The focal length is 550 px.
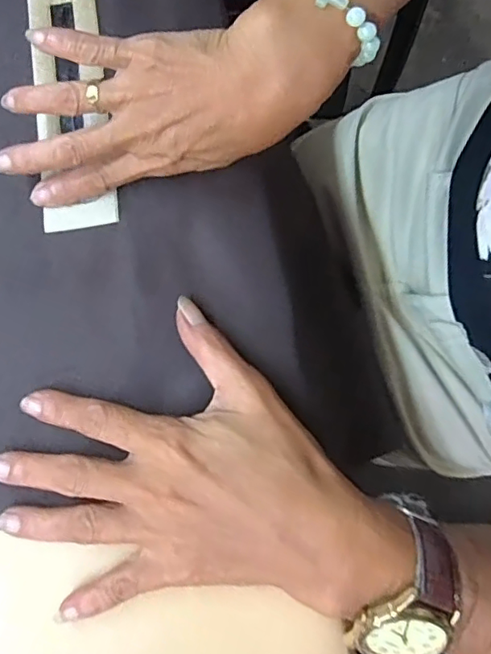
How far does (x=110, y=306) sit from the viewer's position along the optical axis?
28.2cm

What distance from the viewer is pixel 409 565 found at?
25.2cm

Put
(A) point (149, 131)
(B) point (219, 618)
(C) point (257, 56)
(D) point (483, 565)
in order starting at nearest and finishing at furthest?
(C) point (257, 56) < (A) point (149, 131) < (D) point (483, 565) < (B) point (219, 618)

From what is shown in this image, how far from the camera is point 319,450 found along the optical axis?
0.262 meters

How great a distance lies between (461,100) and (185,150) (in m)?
0.221

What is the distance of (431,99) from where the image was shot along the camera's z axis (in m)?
0.401

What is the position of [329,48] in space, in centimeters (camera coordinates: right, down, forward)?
(3.6, -11.7, 21.7)

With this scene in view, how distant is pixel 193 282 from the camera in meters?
0.289

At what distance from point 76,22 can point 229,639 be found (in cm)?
34.2

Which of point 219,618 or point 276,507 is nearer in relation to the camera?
point 276,507

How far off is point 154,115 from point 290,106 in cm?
6.3

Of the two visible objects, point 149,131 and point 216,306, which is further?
point 216,306

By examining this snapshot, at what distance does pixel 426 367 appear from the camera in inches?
16.61

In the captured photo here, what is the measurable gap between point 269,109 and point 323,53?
32 mm

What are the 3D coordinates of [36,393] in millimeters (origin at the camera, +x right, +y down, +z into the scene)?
(-103, 31, 272)

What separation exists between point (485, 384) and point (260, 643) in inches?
7.72

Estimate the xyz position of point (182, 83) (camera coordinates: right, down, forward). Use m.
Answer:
(-0.028, -0.110, 0.229)

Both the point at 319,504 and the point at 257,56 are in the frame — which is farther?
the point at 319,504

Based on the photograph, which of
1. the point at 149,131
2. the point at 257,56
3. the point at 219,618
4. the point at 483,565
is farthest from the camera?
the point at 219,618

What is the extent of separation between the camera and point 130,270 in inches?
11.17

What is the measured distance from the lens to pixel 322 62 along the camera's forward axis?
219mm

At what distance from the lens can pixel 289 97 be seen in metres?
0.225

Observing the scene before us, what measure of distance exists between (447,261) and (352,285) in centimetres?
8.2
